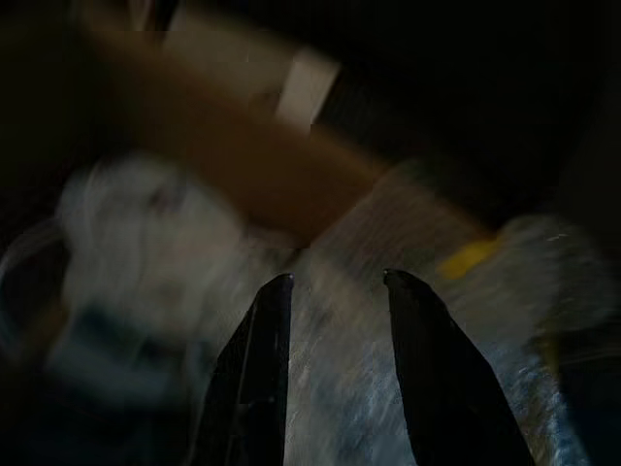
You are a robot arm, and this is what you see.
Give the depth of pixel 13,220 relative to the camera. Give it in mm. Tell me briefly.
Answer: Somewhere near 347 millimetres.
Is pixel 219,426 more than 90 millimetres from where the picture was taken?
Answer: No
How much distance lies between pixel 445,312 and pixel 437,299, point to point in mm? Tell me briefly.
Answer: Around 7 millimetres.
